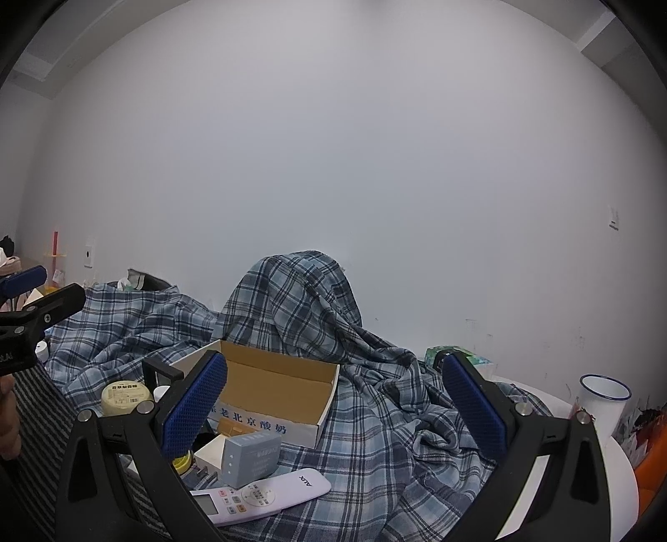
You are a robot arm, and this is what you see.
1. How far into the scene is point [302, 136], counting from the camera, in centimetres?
60.7
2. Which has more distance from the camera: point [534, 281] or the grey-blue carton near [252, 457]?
point [534, 281]
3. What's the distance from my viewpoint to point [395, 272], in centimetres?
61.1
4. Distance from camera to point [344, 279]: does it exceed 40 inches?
No
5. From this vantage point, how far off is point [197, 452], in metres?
0.187
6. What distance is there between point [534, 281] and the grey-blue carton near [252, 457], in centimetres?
77.5
